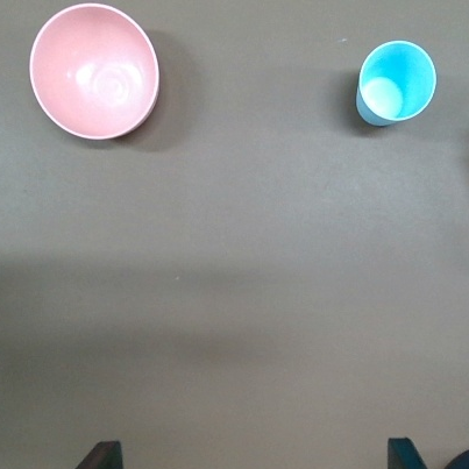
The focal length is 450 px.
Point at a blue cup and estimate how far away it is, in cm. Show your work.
Position in the image: (396, 87)
Opposite edges: (396, 41), (396, 121)
Span in the image = 121 − 41 = 80 px
Actual span ≈ 9.0 cm
Distance = focal length × actual span ÷ span in the image = 450 × 9.0 ÷ 80 = 50.6 cm
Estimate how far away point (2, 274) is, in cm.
54.8
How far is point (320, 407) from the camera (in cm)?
57.8
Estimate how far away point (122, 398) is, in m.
0.572
